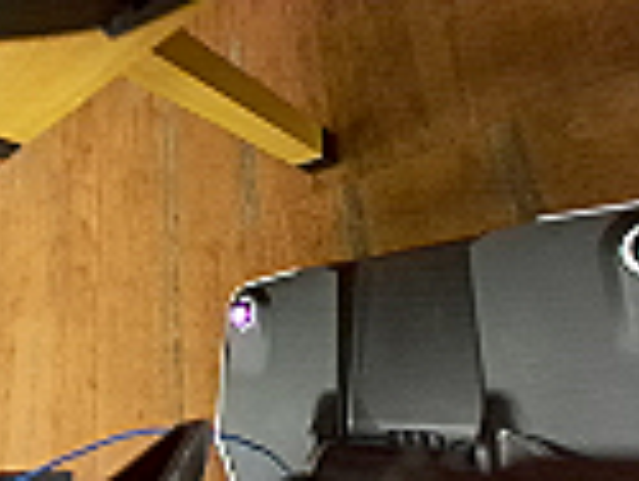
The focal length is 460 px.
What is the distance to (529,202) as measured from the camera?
78.7 cm

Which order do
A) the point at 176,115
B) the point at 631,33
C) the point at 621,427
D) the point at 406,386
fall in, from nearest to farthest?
1. the point at 621,427
2. the point at 406,386
3. the point at 631,33
4. the point at 176,115

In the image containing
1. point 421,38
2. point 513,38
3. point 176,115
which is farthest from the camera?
point 176,115

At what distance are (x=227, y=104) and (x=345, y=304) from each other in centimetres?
38.3

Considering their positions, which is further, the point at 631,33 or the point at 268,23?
the point at 268,23

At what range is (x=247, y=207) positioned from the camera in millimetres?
1159

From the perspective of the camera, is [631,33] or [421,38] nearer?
[631,33]

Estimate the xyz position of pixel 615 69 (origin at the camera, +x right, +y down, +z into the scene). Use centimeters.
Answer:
(46.2, -26.8, 75.2)

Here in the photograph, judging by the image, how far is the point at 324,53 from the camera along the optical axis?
1110 millimetres

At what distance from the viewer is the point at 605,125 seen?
0.75 metres

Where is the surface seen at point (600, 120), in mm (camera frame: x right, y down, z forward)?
(438, -188, 751)

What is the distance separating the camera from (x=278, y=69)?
1196 mm

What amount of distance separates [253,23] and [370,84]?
1.658 ft

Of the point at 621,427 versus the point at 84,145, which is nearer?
the point at 621,427

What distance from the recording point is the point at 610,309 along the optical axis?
45.7 cm

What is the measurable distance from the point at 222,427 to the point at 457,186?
575mm

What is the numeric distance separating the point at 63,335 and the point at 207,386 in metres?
0.78

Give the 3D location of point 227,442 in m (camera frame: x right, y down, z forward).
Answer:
(-0.137, 0.300, 0.678)

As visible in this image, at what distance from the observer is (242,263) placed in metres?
1.13

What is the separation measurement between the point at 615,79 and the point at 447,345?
52.1 cm

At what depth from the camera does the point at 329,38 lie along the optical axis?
1.11 meters

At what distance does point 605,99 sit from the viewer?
2.468 ft

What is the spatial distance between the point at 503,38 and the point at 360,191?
38.0cm
